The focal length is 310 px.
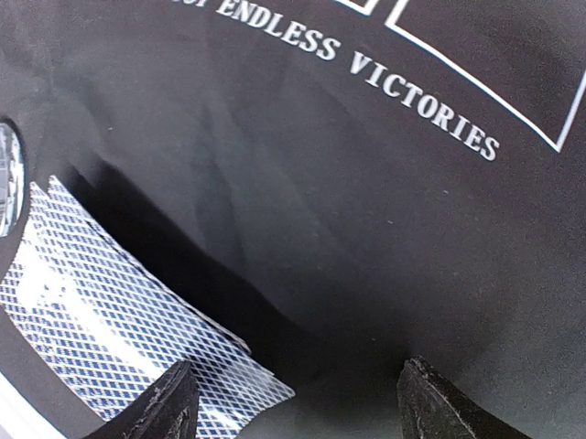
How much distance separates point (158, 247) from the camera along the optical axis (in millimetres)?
97

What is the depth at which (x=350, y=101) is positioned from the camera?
84mm

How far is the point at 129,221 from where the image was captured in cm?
9.7

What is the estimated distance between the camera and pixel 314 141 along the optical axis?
86 millimetres

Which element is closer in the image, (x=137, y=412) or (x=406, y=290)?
(x=137, y=412)

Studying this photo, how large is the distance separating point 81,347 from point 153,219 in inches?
2.19

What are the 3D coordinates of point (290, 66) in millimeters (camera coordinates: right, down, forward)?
(-1, -44, 84)

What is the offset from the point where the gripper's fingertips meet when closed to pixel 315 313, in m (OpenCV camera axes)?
(0.005, -0.023, 0.000)

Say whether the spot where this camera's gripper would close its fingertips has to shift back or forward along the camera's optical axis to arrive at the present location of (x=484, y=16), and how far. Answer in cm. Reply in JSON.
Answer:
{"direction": "back", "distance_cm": 2.0}

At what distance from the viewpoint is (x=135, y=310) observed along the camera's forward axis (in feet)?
0.298

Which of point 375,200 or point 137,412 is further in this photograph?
point 375,200

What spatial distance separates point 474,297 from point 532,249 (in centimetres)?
2.6

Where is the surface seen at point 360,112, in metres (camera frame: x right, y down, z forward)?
(0.018, -0.030, 0.084)

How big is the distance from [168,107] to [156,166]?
0.064 ft

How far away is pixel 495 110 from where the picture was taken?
78mm

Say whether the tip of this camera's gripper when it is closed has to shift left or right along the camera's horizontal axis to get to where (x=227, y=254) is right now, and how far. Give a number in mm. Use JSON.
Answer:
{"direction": "left", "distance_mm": 22}

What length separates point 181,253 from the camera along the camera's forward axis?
96 millimetres

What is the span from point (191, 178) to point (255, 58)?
0.137ft

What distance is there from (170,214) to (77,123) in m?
0.056

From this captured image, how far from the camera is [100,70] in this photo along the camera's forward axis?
9.1 cm

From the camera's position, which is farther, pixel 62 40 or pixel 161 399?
pixel 62 40

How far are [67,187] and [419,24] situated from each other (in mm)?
137

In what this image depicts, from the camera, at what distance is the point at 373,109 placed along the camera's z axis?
0.272ft

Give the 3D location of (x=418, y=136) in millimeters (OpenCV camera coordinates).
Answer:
(35, -23, 83)

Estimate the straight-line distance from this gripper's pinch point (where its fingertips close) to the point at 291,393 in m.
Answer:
0.011
